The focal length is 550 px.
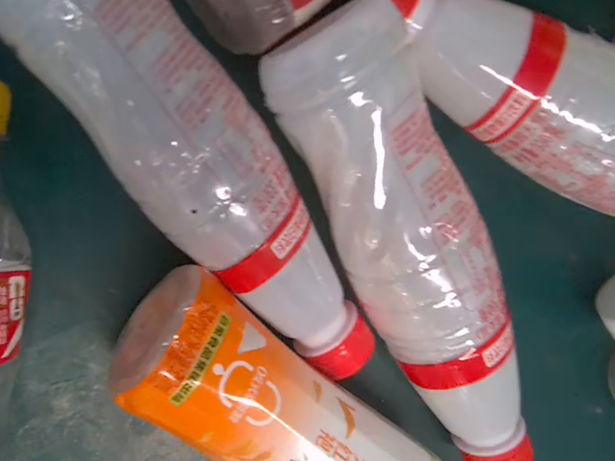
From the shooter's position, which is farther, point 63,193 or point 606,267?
point 606,267

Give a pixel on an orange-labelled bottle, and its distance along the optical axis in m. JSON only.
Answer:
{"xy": [279, 426], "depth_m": 0.205}

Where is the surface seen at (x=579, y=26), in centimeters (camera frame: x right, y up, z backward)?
(11.9, 8.8, -30.1)

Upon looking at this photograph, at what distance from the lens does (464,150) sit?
0.286m

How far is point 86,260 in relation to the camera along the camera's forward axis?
22.2 centimetres

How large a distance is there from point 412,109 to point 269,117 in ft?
0.200

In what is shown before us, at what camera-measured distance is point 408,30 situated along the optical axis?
0.230 m

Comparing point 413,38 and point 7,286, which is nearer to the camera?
point 7,286

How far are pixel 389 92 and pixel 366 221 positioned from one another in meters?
0.042

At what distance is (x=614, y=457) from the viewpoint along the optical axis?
0.336 m

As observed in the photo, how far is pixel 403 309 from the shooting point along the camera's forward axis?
225 mm

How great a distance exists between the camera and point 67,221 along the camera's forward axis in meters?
0.218

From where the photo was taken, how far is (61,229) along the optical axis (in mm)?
217

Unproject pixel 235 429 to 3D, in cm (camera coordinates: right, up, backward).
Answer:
(-2.7, -6.8, -19.8)

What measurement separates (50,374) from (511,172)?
0.231m

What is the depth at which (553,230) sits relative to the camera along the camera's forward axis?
307 mm

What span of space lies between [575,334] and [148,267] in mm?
219

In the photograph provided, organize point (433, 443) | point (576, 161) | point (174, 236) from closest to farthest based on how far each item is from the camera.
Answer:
point (174, 236) → point (576, 161) → point (433, 443)
